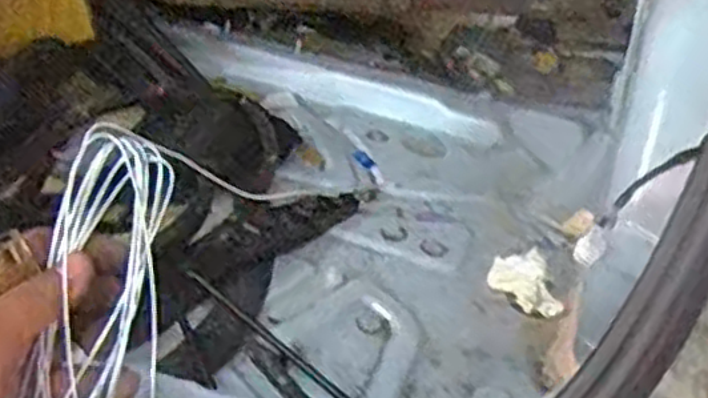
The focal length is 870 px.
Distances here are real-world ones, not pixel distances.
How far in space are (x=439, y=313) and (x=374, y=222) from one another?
163mm

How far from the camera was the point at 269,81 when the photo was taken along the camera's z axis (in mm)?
1390

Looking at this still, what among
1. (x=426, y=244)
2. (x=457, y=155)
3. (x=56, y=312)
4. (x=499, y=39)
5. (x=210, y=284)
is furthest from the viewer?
(x=499, y=39)

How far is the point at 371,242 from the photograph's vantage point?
1.005 m

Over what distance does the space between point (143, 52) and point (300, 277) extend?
1.840ft

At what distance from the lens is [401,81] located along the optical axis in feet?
4.737

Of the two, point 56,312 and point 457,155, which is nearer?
point 56,312

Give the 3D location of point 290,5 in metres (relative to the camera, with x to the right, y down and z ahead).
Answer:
(-0.103, -0.314, 1.382)

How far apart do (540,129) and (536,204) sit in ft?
0.733

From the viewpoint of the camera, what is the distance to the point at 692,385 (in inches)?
16.97

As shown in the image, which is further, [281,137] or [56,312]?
[281,137]

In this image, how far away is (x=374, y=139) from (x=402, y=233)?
26.1cm

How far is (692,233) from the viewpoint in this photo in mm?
392

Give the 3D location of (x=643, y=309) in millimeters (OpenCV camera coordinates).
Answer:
(131, 49, 403)

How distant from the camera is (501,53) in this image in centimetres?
148.1

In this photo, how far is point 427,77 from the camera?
1447 mm

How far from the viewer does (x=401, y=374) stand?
0.840 meters

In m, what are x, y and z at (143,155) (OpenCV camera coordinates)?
(-0.107, -0.022, 0.432)

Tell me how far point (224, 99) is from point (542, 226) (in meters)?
0.428

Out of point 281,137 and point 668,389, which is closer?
point 668,389

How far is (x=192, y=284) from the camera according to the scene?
0.857 m

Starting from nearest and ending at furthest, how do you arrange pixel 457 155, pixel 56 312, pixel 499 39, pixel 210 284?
pixel 56 312 → pixel 210 284 → pixel 457 155 → pixel 499 39

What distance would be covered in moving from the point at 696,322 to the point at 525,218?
0.684 m
